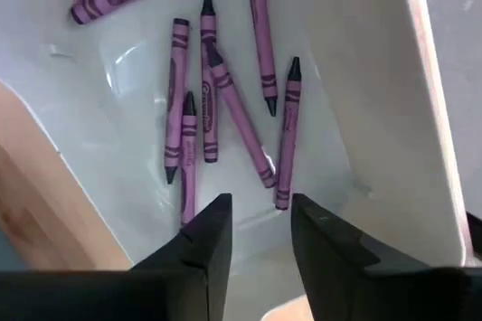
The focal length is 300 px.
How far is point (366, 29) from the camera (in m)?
0.119
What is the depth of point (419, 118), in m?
0.116
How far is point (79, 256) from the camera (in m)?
0.195
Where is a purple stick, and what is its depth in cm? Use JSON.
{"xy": [180, 43], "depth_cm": 15.8}
